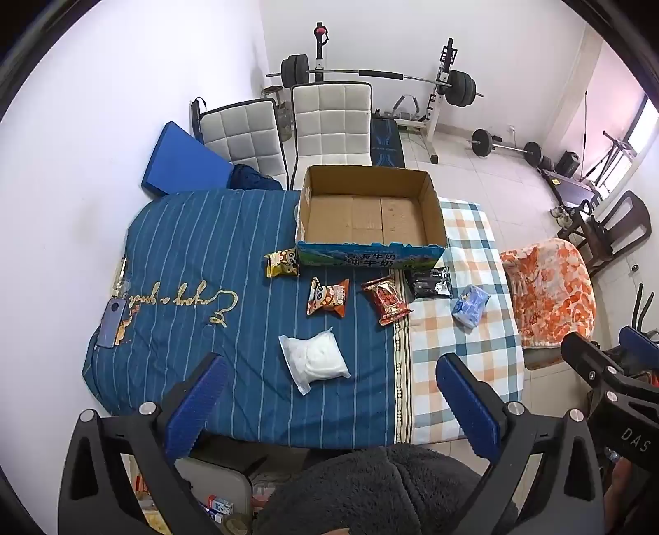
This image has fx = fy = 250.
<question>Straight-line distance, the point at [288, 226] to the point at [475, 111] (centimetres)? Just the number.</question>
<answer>250.6</answer>
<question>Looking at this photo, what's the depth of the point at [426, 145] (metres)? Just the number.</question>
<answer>2.001</answer>
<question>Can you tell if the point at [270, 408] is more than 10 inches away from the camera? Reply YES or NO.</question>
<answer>YES.</answer>
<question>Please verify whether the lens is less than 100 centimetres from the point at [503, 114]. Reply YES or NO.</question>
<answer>NO.</answer>
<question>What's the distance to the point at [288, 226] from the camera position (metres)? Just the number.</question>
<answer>0.686</answer>
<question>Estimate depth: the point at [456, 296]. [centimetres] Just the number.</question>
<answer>59.0</answer>
